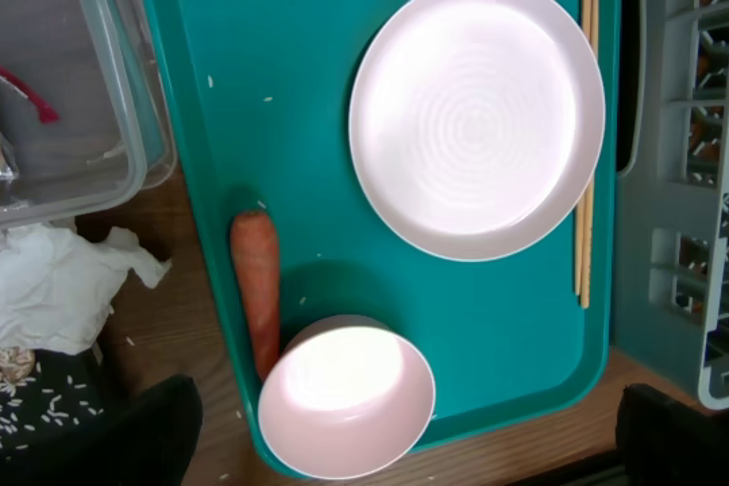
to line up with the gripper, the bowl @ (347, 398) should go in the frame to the right.
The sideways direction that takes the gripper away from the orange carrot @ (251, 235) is right.
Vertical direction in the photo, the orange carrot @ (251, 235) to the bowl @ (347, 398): down.
